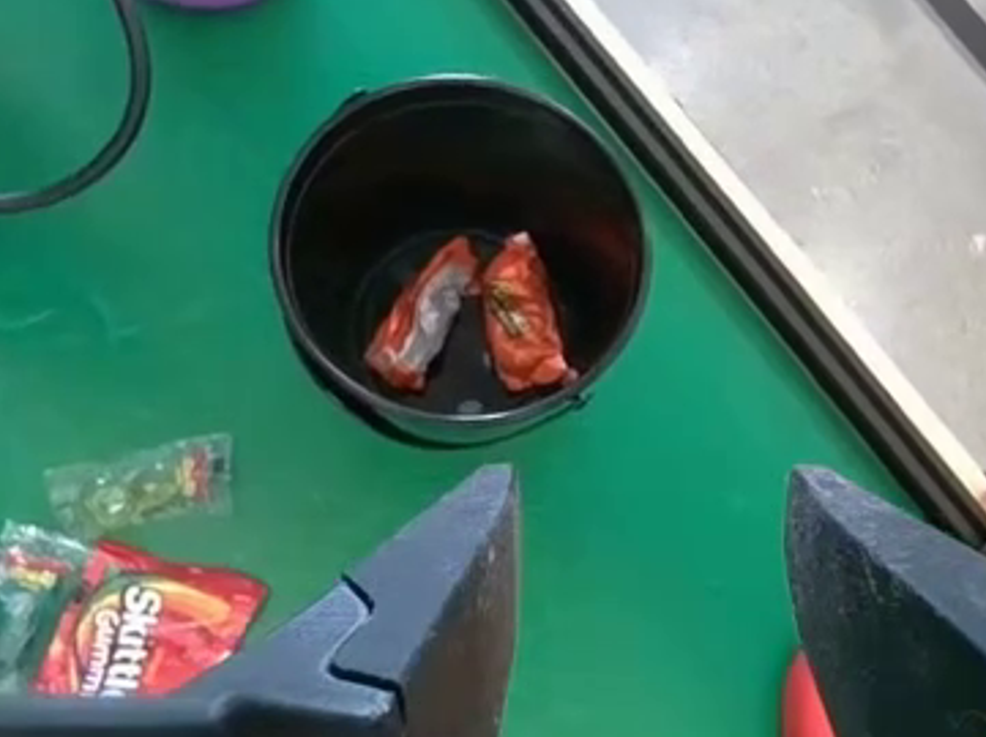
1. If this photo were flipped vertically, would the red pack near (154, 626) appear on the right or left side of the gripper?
Left.
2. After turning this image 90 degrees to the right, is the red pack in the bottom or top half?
Top.
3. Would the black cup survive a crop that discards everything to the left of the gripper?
No.
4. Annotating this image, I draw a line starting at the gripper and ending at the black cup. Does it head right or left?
Left.
